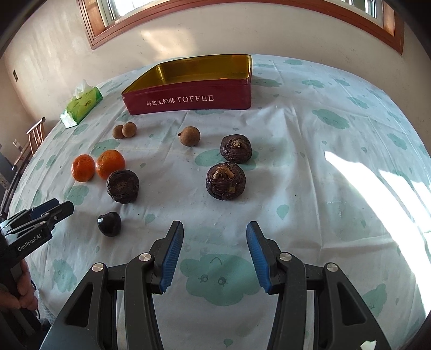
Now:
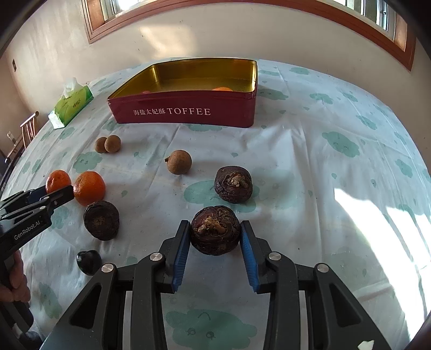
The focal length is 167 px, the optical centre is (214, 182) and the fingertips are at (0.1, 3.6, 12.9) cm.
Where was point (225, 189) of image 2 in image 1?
[228, 151]
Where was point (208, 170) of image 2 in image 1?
[215, 141]
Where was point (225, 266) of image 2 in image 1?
[233, 212]
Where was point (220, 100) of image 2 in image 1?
[221, 87]
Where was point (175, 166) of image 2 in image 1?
[187, 137]
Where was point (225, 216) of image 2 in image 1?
[233, 166]
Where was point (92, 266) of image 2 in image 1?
[113, 227]
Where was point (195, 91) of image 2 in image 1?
[199, 82]
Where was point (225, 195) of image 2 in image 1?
[229, 155]
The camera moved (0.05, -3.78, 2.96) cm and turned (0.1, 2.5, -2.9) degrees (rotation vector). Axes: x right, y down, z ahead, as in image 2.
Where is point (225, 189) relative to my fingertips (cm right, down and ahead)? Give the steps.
Same point in image 1: (228, 151)
Lens distortion: small
Corrected for the turn = (228, 151) rotated by (-0.1, -2.5, 2.9) degrees = (222, 152)
Parallax in y = 152 - 189 = -37 px
Pixels from centre = 152 - 182 = -30 px
Depth = (focal length * move down - pixels from centre * move ahead) / parallax = (167 * (-3.78) - (-30) * 2.96) / (-37) = (-631.26 - (-88.8)) / (-37) = -542.46 / (-37) = 14.7 cm
Right of the camera = (x - centre x) * depth / focal length = (225 - 214) * 14.7 / 167 = 1.0 cm
Down from the camera = (y - centre y) * depth / focal length = (189 - 182) * 14.7 / 167 = 0.6 cm
From the fingertips = (right, down, depth) - fingertips = (1.0, 0.6, 14.7) - (0.1, 3.6, 12.9) = (0.9, -3.0, 1.8) cm
Would closing now pinch that exact spot? no
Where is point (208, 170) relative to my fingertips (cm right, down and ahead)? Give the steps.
Same point in image 1: (215, 141)
Lens distortion: small
Corrected for the turn = (215, 141) rotated by (-0.1, -2.5, 2.9) degrees = (210, 141)
Parallax in y = 141 - 170 = -29 px
Pixels from centre = 141 - 182 = -41 px
Depth = (focal length * move down - pixels from centre * move ahead) / parallax = (167 * (-3.78) - (-41) * 2.96) / (-29) = (-631.26 - (-121.36)) / (-29) = -509.9 / (-29) = 17.6 cm
Right of the camera = (x - centre x) * depth / focal length = (208 - 214) * 17.6 / 167 = -0.6 cm
Down from the camera = (y - centre y) * depth / focal length = (170 - 182) * 17.6 / 167 = -1.3 cm
From the fingertips = (right, down, depth) - fingertips = (-0.6, -1.3, 17.6) - (0.1, 3.6, 12.9) = (-0.7, -4.9, 4.7) cm
Would closing now pinch that exact spot? no
